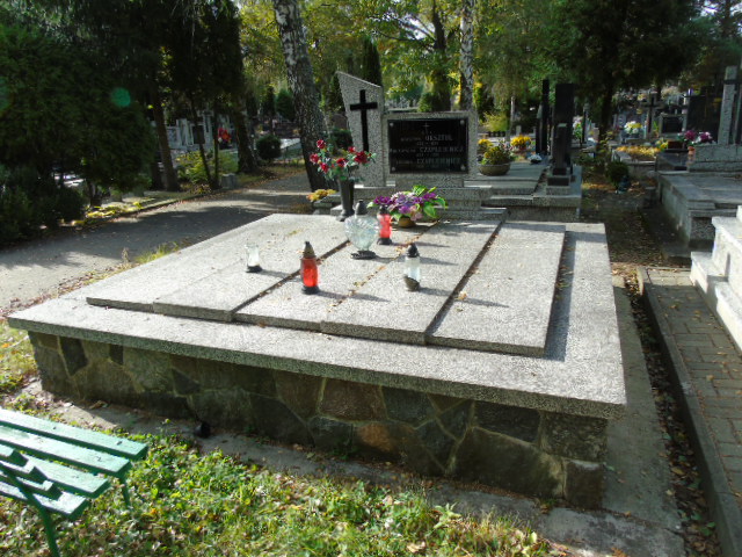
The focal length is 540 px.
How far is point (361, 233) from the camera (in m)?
3.479
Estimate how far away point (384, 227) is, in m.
3.810
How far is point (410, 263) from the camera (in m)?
2.966
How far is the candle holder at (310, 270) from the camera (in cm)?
293.2
